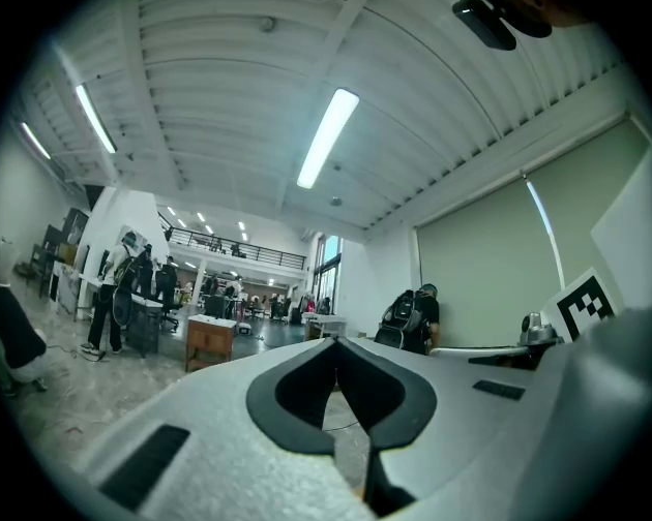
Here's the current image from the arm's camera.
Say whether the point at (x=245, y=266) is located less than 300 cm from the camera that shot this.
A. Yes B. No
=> B.
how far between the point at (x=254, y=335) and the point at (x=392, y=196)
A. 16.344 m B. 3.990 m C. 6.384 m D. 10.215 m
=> B.
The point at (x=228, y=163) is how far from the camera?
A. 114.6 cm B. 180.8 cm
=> B.
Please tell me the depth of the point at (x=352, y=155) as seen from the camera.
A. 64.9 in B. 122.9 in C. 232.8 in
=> A.
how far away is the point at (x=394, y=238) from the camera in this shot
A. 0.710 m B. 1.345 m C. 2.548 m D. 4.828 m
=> C.
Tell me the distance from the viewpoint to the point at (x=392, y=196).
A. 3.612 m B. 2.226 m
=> B.
